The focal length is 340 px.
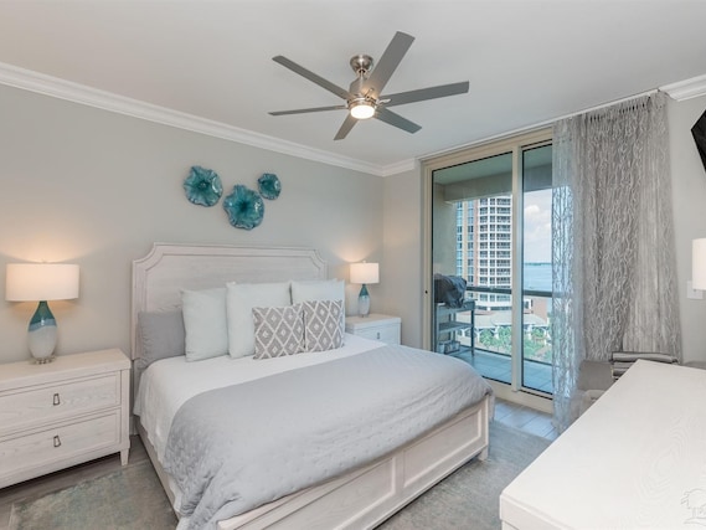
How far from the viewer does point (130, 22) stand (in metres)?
1.79

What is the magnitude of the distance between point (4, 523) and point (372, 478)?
1923 millimetres

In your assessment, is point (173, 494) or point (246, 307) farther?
point (246, 307)

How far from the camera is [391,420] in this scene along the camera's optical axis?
172 cm

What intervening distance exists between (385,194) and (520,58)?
247cm

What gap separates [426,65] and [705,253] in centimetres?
171

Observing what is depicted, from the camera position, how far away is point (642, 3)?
65.0 inches

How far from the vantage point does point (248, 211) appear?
323 cm

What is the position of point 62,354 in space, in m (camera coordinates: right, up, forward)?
(-2.01, -0.62, 2.38)

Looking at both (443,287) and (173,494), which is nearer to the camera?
(173,494)

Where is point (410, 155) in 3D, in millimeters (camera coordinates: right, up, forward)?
(662, 1264, 3989)

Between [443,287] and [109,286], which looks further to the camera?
[443,287]

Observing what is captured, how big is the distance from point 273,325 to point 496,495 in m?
1.74

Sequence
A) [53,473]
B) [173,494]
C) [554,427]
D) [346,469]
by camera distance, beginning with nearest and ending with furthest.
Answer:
[346,469]
[173,494]
[53,473]
[554,427]

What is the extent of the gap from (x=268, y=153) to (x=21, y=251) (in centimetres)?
204

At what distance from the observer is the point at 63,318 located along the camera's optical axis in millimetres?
2396

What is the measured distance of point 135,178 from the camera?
2695 millimetres

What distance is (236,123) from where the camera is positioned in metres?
3.03

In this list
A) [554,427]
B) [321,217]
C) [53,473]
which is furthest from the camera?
[321,217]

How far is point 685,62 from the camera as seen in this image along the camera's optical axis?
2134 millimetres

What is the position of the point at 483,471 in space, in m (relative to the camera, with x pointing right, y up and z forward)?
(0.85, -1.35, 2.26)

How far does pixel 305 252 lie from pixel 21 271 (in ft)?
7.15

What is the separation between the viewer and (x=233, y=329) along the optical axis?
2464 millimetres
